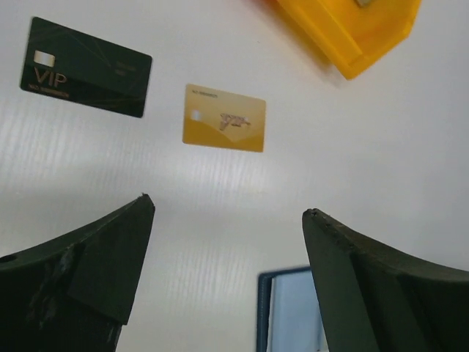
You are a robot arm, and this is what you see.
<question>Is it false or true that the thin credit card near <74, 66> lies on the side of the tan-gold credit card near <222, 119> opposite the right?</question>
<answer>true</answer>
<question>Viewed upside down, would the tan-gold credit card near <222, 119> look higher in the photo than the thin credit card near <74, 66>?</question>
<answer>yes</answer>
<question>Scanning the photo from top to bottom, which of the tan-gold credit card near <222, 119> or the thin credit card near <74, 66> would you reach first?</question>
<answer>the thin credit card</answer>
<question>Counting objects from the left edge of the photo, would the thin credit card near <74, 66> be counted before the tan-gold credit card near <222, 119>?</question>
<answer>yes</answer>
